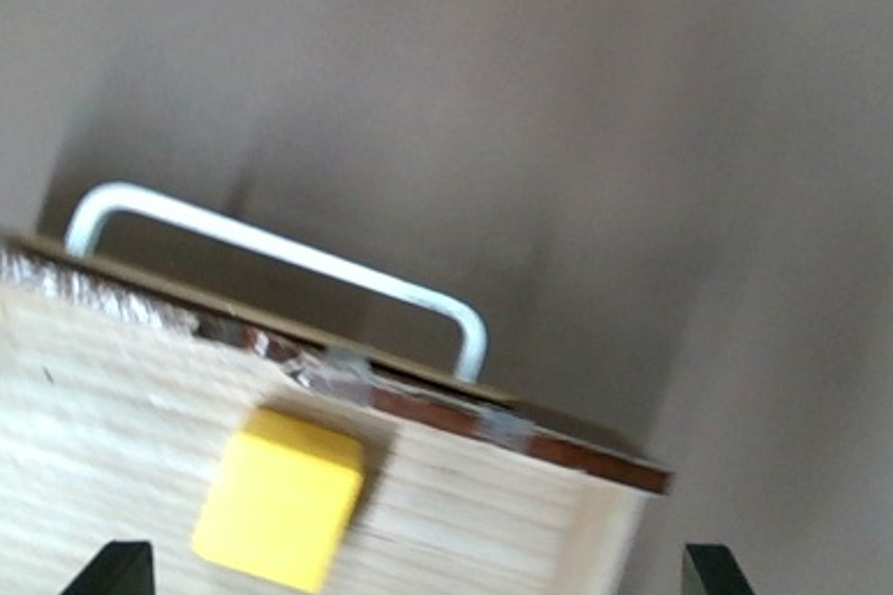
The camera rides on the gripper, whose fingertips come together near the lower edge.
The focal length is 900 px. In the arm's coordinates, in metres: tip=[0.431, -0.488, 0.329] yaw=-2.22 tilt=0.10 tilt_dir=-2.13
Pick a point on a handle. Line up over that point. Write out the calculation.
Handle: pixel (473, 355)
Going straight down, the gripper lands at: (398, 293)
Offset right in the picture ~ 0.031 m
Offset up in the picture ~ -0.011 m
Picture right, in the arm's axes = (cos(yaw), sin(yaw)) = (cos(-2.22), sin(-2.22)) = (-0.605, -0.797)
Picture up, in the arm's axes = (-sin(yaw), cos(yaw)) = (0.797, -0.605)
Move = offset right * picture right + offset up * picture up = 0.031 * (-0.605, -0.797) + (-0.011) * (0.797, -0.605) = (-0.028, -0.018) m
Target = tip + move = (0.431, -0.488) + (-0.028, -0.018) = (0.403, -0.506) m
Length of the move = sqrt((-0.028)**2 + (-0.018)**2) = 0.033 m
Lined up to begin with (within 0.02 m)? 0.033 >= 0.02, so no
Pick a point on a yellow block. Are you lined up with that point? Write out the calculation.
Yellow block: pixel (288, 485)
Going straight down, the gripper lands at: (398, 293)
Offset right in the picture ~ -0.045 m
Offset up in the picture ~ -0.049 m
Picture right, in the arm's axes = (cos(yaw), sin(yaw)) = (cos(-2.22), sin(-2.22)) = (-0.605, -0.797)
Picture up, in the arm's axes = (-sin(yaw), cos(yaw)) = (0.797, -0.605)
Move = offset right * picture right + offset up * picture up = -0.045 * (-0.605, -0.797) + (-0.049) * (0.797, -0.605) = (-0.012, 0.066) m
Target = tip + move = (0.431, -0.488) + (-0.012, 0.066) = (0.419, -0.422) m
Length of the move = sqrt((-0.012)**2 + 0.066**2) = 0.067 m
Lined up (within 0.02 m)? 0.067 >= 0.02, so no
